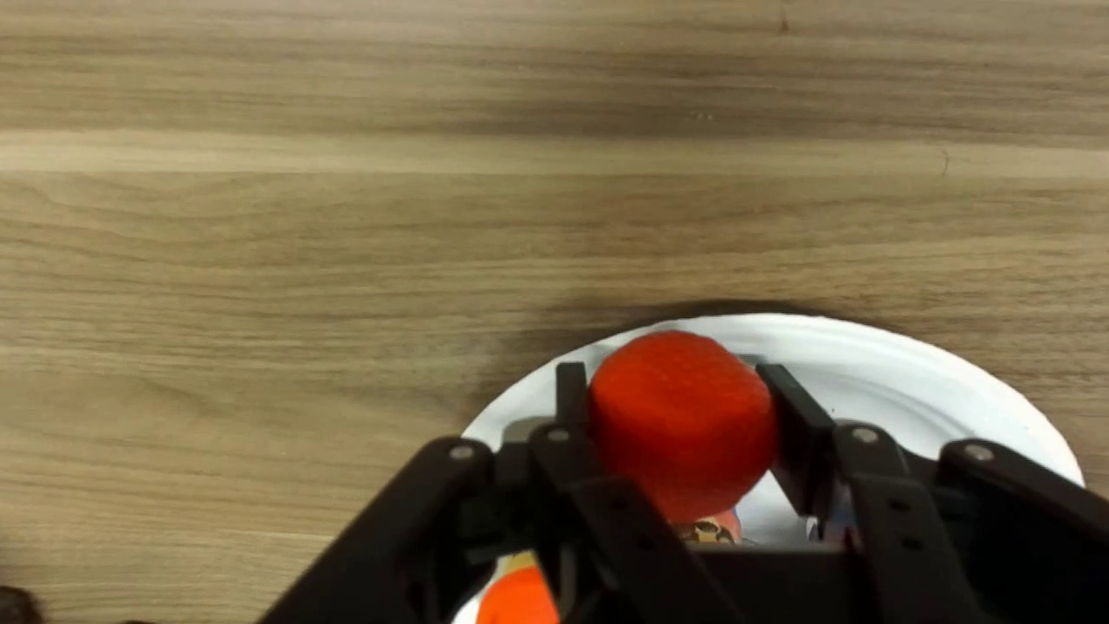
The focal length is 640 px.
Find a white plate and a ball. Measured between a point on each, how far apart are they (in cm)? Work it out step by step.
White plate: pixel (865, 351), depth ≈ 16.9 cm
Ball: pixel (683, 424), depth ≈ 13.7 cm
Difference across the image ≈ 5.7 cm
Depth difference = 16.9 − 13.7 = 3.2 cm
Straight-line distance = √(difference across the image² + depth difference²) = √(5.7² + 3.2²) = 6.5 cm
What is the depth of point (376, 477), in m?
0.24
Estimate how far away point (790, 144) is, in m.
0.17
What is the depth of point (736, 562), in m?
0.09
